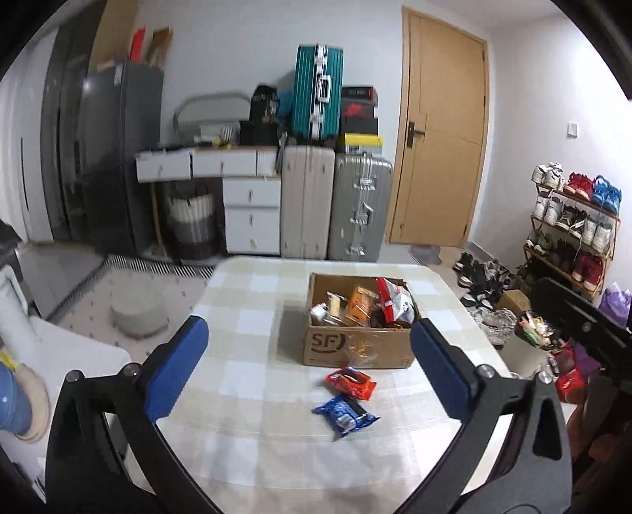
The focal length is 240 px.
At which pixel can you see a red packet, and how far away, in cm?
(350, 382), 40.5 cm

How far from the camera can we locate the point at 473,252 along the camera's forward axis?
8.910 feet

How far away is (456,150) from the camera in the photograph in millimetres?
2268

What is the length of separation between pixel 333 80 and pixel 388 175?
781 mm

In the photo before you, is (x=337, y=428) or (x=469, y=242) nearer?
(x=337, y=428)

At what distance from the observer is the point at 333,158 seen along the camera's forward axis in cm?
154.8

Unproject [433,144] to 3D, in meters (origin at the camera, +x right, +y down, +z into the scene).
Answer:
(1.343, -1.132, 2.225)

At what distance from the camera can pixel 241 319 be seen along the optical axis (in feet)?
1.94

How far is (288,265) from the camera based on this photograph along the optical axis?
2.825 ft

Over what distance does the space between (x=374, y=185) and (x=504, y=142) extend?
2123 millimetres

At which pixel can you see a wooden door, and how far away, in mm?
[442, 135], 2176 mm

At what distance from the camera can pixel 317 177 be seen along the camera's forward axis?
5.243 feet

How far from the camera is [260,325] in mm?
580

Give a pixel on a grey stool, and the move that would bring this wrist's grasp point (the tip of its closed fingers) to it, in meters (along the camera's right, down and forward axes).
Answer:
(136, 312), offset (-0.859, 0.284, 0.820)

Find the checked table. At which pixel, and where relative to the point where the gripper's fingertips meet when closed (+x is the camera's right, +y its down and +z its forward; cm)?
(253, 316), offset (-14.7, 14.3, 47.2)

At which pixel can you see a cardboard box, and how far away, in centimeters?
(356, 350), 45.4 centimeters

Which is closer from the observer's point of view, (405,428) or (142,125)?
(405,428)

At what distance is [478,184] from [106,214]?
400.7cm

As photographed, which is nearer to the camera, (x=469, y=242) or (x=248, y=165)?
(x=248, y=165)

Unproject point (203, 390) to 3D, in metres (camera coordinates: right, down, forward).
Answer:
(-0.209, 0.277, 0.383)

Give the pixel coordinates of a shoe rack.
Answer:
(573, 225)

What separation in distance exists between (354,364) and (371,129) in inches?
65.94

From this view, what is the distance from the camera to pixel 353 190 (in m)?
1.67
